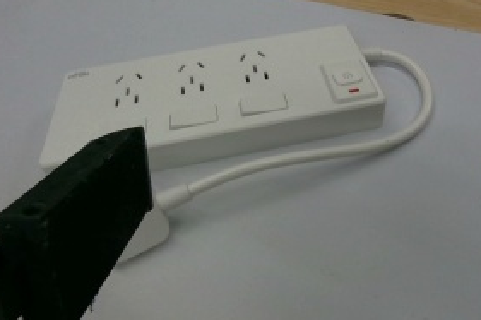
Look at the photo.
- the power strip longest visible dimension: 21 cm.
